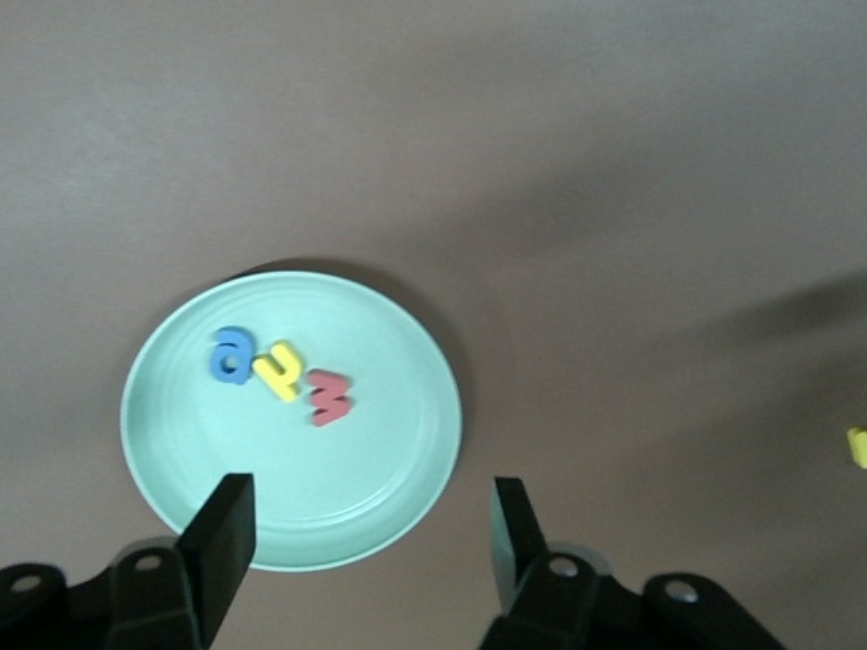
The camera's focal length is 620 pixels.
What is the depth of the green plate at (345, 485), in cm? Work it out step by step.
Physical span ≈ 19.7 cm
Edge pixels: (142, 349), (443, 487)
Apparent span = sqrt((443 - 142)^2 + (487 - 349)^2) = 331 px
Distance from the camera = focal length * physical span / apparent span = 620 * 19.7 / 331 = 36.9 cm
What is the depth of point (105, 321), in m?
0.36
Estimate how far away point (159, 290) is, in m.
0.36
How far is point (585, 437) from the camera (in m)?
0.41
